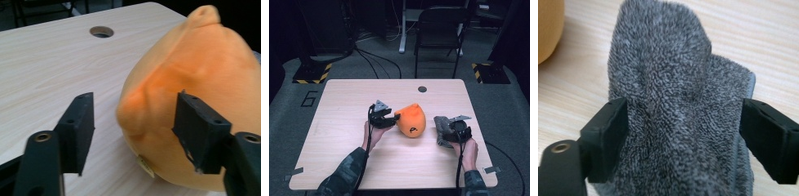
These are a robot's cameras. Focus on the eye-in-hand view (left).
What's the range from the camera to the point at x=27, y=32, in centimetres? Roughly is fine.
The point at x=27, y=32 sits about 32 cm away.
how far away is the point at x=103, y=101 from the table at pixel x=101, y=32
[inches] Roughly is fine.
Close to 8 in.
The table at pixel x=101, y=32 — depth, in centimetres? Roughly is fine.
36 cm, roughly.
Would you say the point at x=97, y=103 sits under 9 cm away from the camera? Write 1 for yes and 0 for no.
0
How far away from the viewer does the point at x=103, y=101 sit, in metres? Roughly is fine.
Approximately 0.24 m.
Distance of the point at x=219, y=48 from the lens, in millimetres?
Approximately 131 mm.
